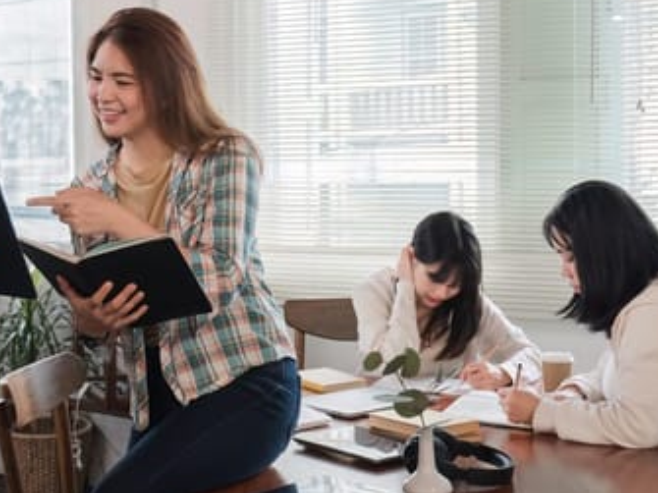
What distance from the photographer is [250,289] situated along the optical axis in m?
1.69

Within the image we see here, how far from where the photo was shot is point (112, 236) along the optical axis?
5.53 feet

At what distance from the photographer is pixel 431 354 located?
10.2 ft

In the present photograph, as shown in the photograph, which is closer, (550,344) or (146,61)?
(146,61)

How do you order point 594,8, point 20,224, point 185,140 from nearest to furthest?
point 185,140, point 594,8, point 20,224

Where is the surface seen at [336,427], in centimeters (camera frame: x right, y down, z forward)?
(1, 35, 207)

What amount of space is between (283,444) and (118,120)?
23.4 inches

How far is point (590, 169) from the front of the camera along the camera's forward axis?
3667 millimetres

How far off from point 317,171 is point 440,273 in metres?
1.06

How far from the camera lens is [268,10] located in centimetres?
401

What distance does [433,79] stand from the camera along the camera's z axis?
3.85 metres

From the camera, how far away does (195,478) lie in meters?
1.57

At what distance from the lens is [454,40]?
382 cm

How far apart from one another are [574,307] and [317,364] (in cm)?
190

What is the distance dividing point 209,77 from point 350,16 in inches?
23.0

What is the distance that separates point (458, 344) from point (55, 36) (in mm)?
2306

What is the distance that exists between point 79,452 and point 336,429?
2099 millimetres

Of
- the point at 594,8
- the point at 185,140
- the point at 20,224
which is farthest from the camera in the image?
the point at 20,224

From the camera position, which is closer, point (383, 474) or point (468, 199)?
point (383, 474)

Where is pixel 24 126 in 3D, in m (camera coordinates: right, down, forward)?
(-1.29, -0.51, 4.42)

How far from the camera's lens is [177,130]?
1733mm

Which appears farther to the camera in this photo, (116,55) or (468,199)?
(468,199)

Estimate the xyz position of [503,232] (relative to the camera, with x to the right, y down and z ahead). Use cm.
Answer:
(61, -5, 377)
